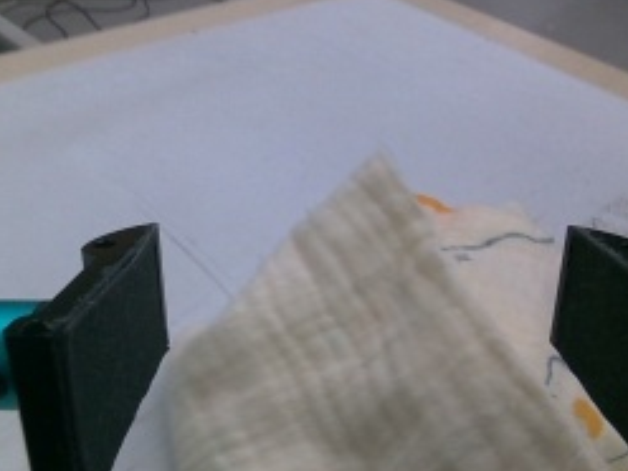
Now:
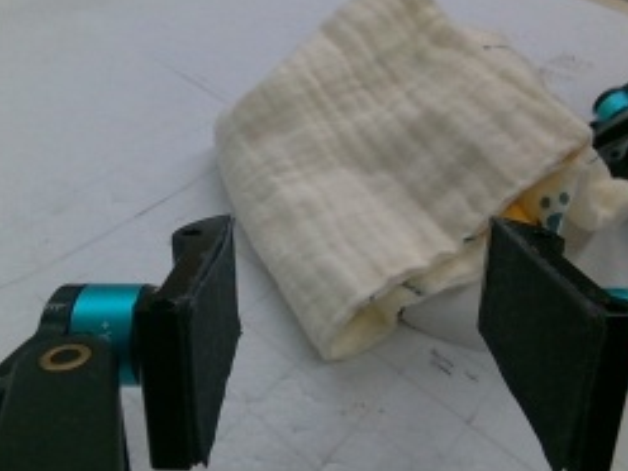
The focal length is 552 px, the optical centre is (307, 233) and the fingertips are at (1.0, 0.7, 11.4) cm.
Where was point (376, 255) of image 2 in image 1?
out of view
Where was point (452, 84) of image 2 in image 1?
[431, 349]
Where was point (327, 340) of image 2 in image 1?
out of view
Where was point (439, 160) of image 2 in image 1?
[414, 467]
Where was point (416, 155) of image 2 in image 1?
[390, 446]
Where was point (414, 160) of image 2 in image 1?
[387, 452]
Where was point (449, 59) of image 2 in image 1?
[432, 305]
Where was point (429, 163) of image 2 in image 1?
[403, 464]
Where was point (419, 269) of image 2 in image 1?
out of view
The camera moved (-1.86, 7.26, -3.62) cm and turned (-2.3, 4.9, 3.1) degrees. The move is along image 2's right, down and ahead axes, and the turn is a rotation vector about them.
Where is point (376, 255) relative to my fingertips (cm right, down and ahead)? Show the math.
Match in image 1: out of view, so can't triangulate
Estimated depth ≈ 16.2 cm
Right of the camera = (x − centre x) × depth ÷ focal length = (376 − 307) × 16.2 ÷ 552 = 2.0 cm
Down from the camera = (y − centre y) × depth ÷ focal length = (255 − 233) × 16.2 ÷ 552 = 0.6 cm
From the fingertips = (right, down, depth) − fingertips = (2.0, 0.6, 16.2) − (1.0, 0.7, 11.4) = (1.0, -0.1, 4.8) cm
Would closing now pinch that exact spot? no
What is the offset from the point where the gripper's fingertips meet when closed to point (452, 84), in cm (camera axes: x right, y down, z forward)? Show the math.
Match in image 1: (431, 349)
Lens distortion: small
With the camera's turn undone = (431, 349) rotated by (2.3, -4.9, -3.1) degrees = (387, 319)
Parallax in y = 319 − 84 = 235 px
Pixels from centre = 319 − 233 = 86 px
Depth = (focal length × move down − pixels from centre × move ahead) ÷ parallax = (552 × 7.26 − 86 × (-3.62)) ÷ 235 = (4007.52 − (-311.32)) ÷ 235 = 4318.84 ÷ 235 = 18.4 cm
Right of the camera = (x − centre x) × depth ÷ focal length = (452 − 307) × 18.4 ÷ 552 = 4.8 cm
Down from the camera = (y − centre y) × depth ÷ focal length = (84 − 233) × 18.4 ÷ 552 = -5.0 cm
From the fingertips = (right, down, depth) − fingertips = (4.8, -5.0, 18.4) − (1.0, 0.7, 11.4) = (3.8, -5.7, 7.0) cm
Would closing now pinch that exact spot? no
